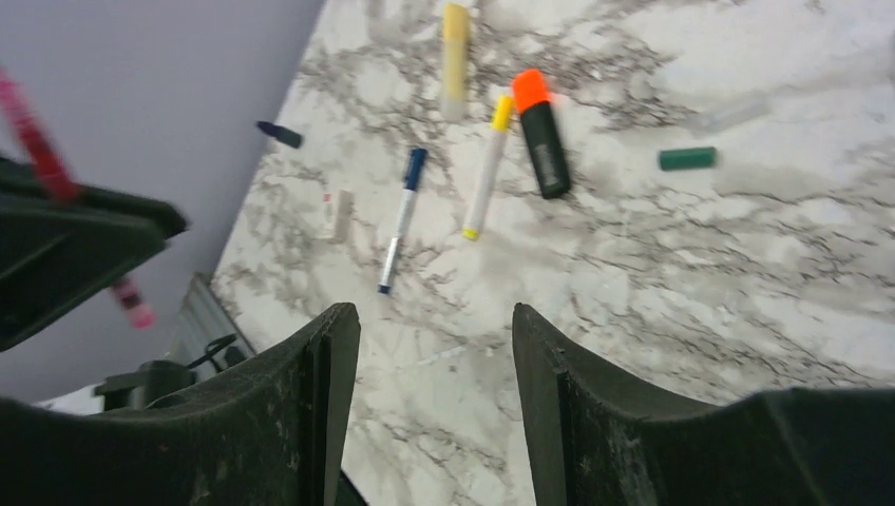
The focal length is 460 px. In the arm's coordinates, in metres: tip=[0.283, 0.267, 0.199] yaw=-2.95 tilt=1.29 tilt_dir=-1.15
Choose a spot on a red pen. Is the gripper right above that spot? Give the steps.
Red pen: at (54, 178)
Going straight down, the gripper lands at: (627, 361)
Error right in the picture ≈ -0.118 m
Error up in the picture ≈ 0.054 m
Picture right, in the arm's axes = (cos(yaw), sin(yaw)) = (cos(-2.95), sin(-2.95)) = (-0.982, -0.190)
Picture up, in the arm's axes = (-sin(yaw), cos(yaw)) = (0.190, -0.982)
Move = error right × picture right + error up × picture up = -0.118 × (-0.982, -0.190) + 0.054 × (0.190, -0.982) = (0.126, -0.031) m
Target = tip + move = (0.283, 0.267) + (0.126, -0.031) = (0.409, 0.236) m
Length of the move = √(0.126² + (-0.031)²) = 0.130 m
Lined up (within 0.02 m)? 0.130 ≥ 0.02, so no
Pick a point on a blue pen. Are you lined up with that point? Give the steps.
Blue pen: at (418, 153)
Going straight down, the gripper lands at: (627, 361)
Error right in the picture ≈ -0.162 m
Error up in the picture ≈ 0.204 m
Picture right, in the arm's axes = (cos(yaw), sin(yaw)) = (cos(-2.95), sin(-2.95)) = (-0.982, -0.190)
Picture up, in the arm's axes = (-sin(yaw), cos(yaw)) = (0.190, -0.982)
Move = error right × picture right + error up × picture up = -0.162 × (-0.982, -0.190) + 0.204 × (0.190, -0.982) = (0.198, -0.170) m
Target = tip + move = (0.283, 0.267) + (0.198, -0.170) = (0.481, 0.097) m
Length of the move = √(0.198² + (-0.170)²) = 0.261 m
Lined up (within 0.02 m)? 0.261 ≥ 0.02, so no
